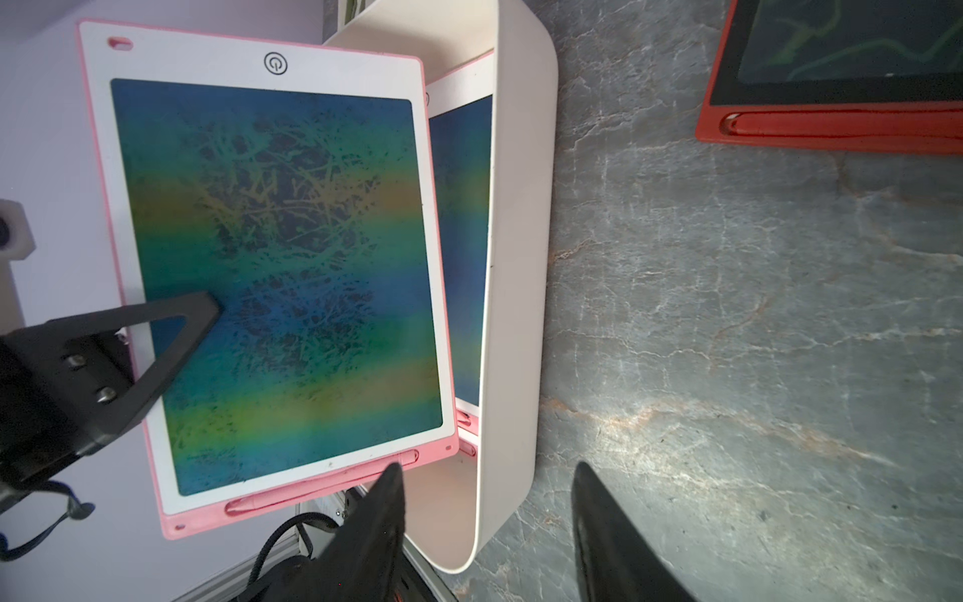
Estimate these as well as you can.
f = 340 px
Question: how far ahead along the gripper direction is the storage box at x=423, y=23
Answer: I'd say 0.234m.

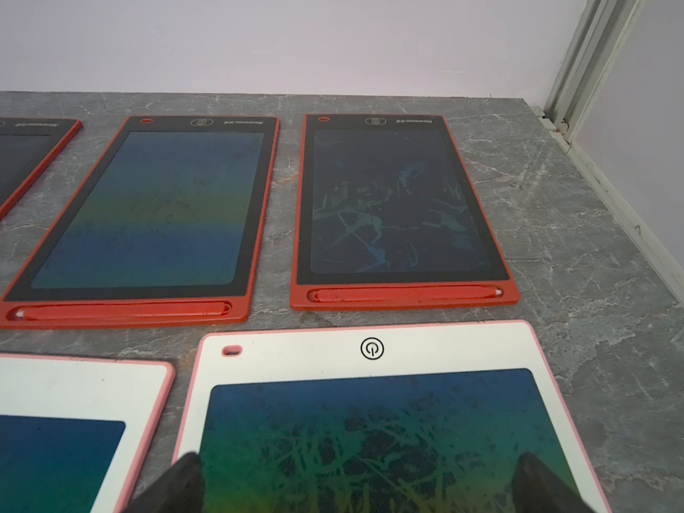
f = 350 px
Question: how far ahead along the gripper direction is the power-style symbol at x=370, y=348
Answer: I'd say 0.096m.

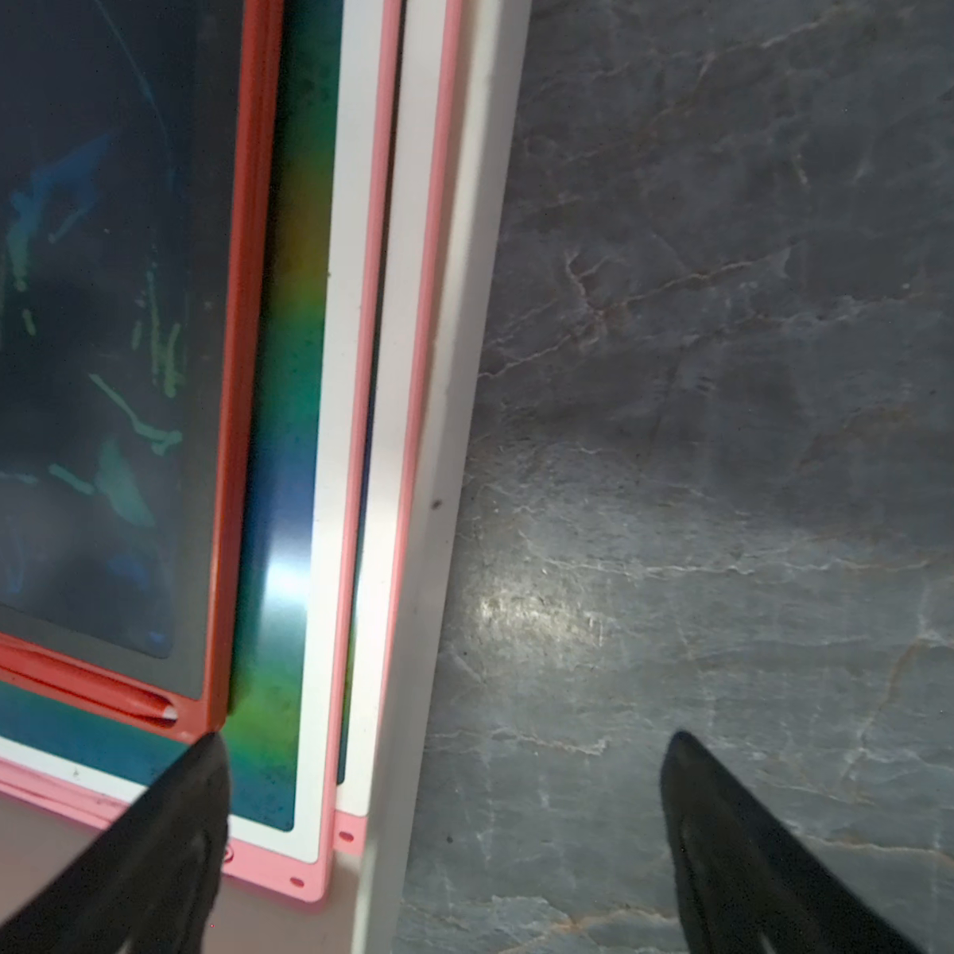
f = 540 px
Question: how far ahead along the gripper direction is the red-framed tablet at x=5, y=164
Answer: I'd say 0.077m.

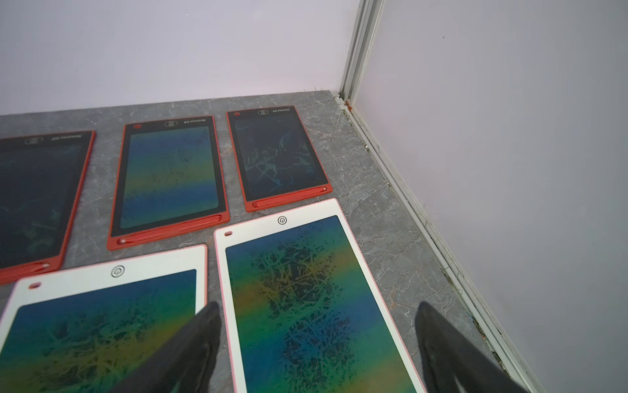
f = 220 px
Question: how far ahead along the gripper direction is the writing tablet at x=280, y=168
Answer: I'd say 0.307m.

